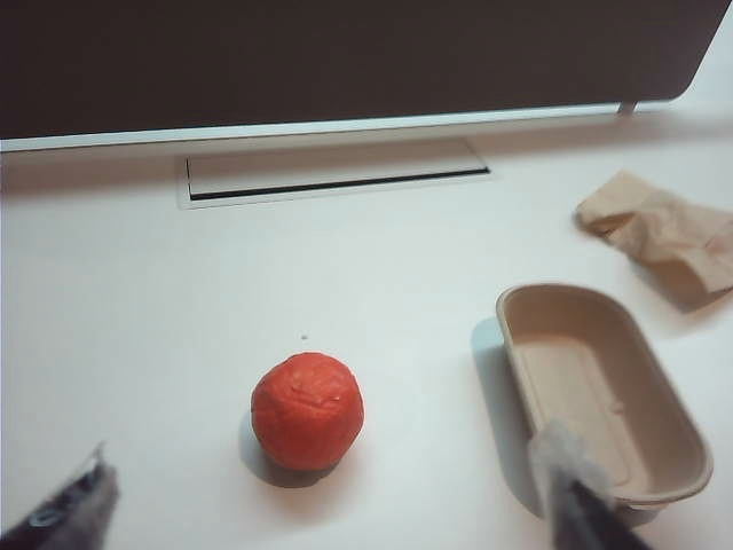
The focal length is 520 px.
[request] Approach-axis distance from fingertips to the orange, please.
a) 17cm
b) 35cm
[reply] a)
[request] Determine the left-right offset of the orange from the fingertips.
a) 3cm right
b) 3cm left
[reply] b)
